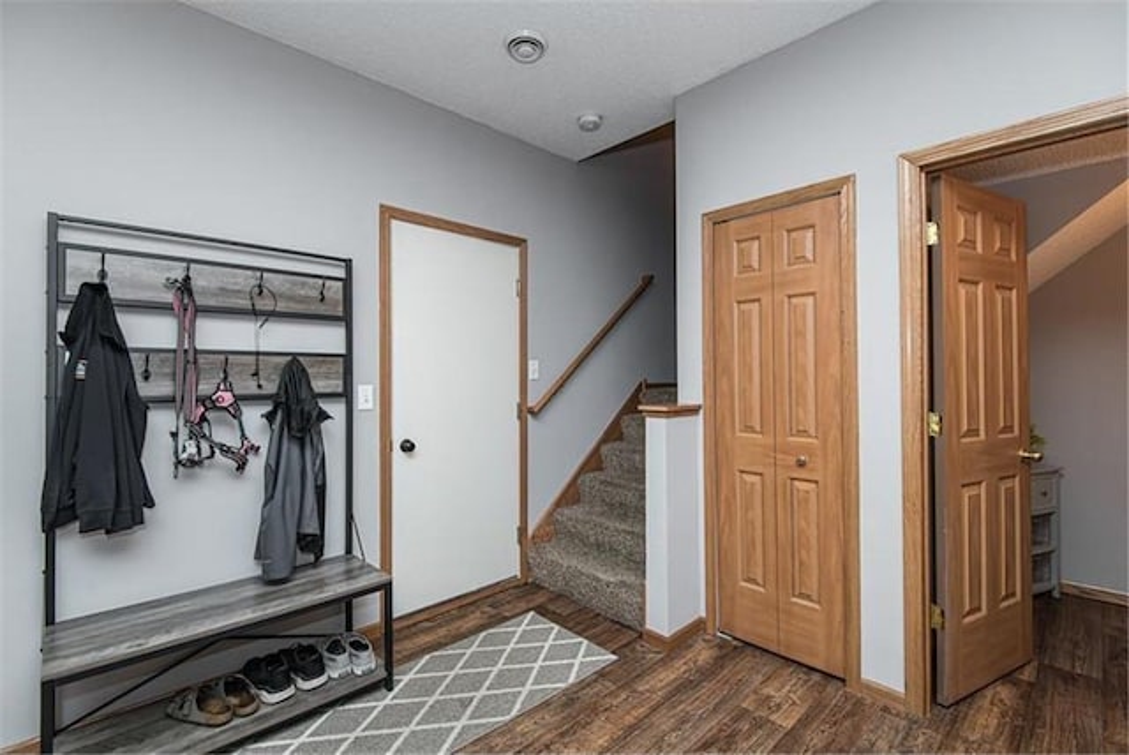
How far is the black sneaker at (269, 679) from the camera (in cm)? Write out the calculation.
Edge pixels: (258, 656), (280, 703)
Actual size across the view ~ 19.6 cm
Apparent size = sqrt((280 - 258)**2 + (703 - 656)**2) = 52 px
Focal length ~ 560 px
Distance from the camera = focal length * actual size / apparent size = 560 * 19.6 / 52 = 211.1 cm
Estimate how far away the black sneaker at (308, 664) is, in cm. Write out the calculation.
Edge pixels: (296, 643), (316, 688)
Actual size across the view ~ 19.5 cm
Apparent size = sqrt((316 - 296)**2 + (688 - 643)**2) = 49 px
Distance from the camera = focal length * actual size / apparent size = 560 * 19.5 / 49 = 222.9 cm
